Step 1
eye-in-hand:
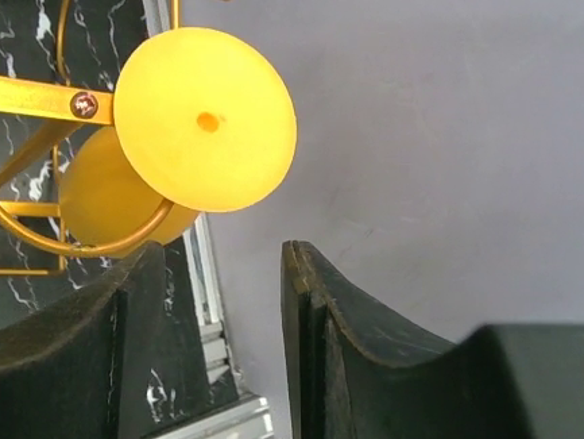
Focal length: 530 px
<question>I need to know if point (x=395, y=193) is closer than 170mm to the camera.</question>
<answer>no</answer>
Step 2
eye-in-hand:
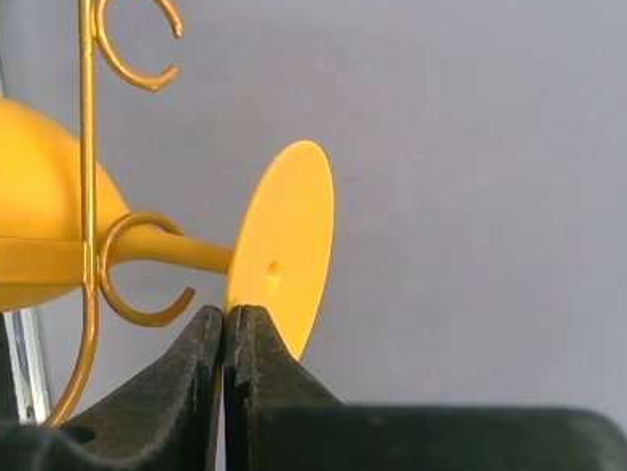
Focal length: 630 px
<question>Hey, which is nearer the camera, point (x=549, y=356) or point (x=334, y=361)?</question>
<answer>point (x=549, y=356)</answer>
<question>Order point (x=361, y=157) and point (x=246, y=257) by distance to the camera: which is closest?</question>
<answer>point (x=246, y=257)</answer>
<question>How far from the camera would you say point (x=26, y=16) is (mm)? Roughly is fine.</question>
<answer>502mm</answer>
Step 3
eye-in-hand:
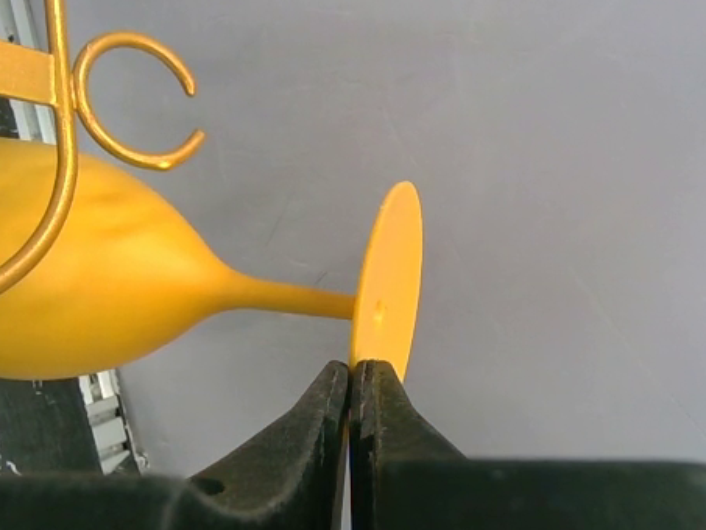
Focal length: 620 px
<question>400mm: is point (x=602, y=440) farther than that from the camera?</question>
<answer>no</answer>
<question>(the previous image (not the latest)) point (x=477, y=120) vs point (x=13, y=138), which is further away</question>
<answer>point (x=477, y=120)</answer>
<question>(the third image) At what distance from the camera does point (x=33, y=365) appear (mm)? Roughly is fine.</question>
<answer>186mm</answer>
